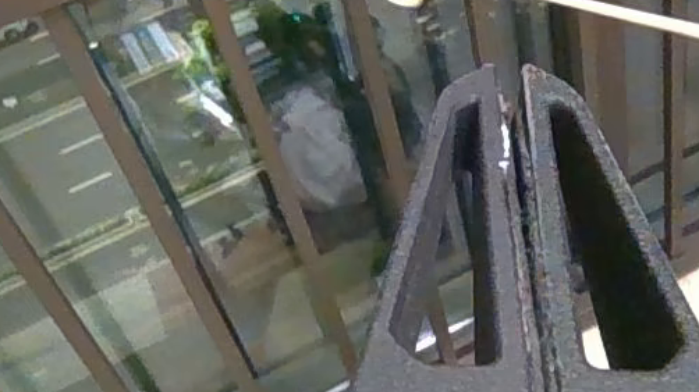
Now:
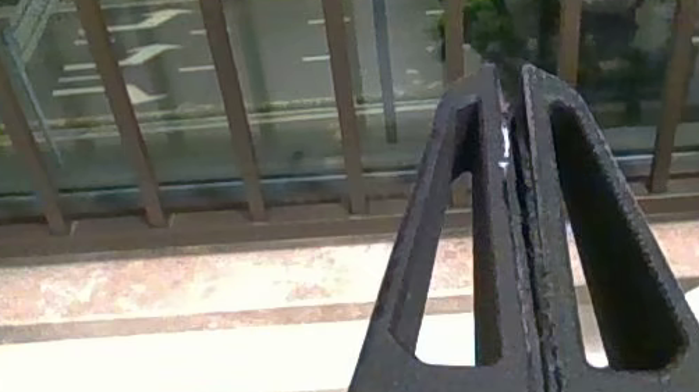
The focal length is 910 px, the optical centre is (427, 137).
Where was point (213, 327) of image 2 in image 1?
out of view
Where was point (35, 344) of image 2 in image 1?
out of view
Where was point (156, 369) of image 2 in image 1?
out of view
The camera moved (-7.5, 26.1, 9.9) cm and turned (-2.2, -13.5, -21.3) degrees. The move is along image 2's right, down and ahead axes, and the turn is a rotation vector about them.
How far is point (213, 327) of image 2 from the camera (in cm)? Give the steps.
Match in image 1: out of view, so can't triangulate
Depth ≈ 115.2 cm
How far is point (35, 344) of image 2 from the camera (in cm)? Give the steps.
Match in image 1: out of view, so can't triangulate
Depth ≈ 120.4 cm
